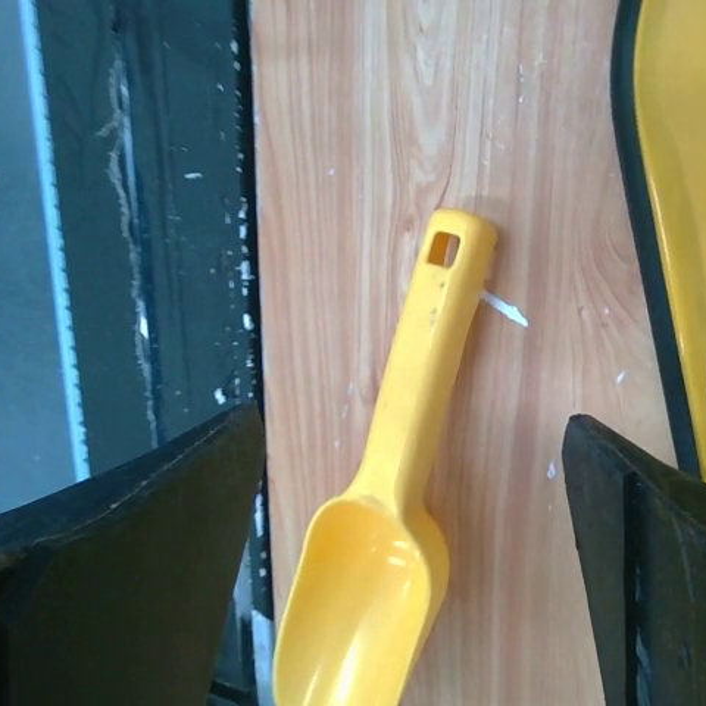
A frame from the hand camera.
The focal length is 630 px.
So is the yellow scoop at (374, 565) left of the fingers, or right of them? -> Left
Estimate how much forward motion is left before the fingertips come level with the yellow scoop at (374, 565). -> 1.5 cm
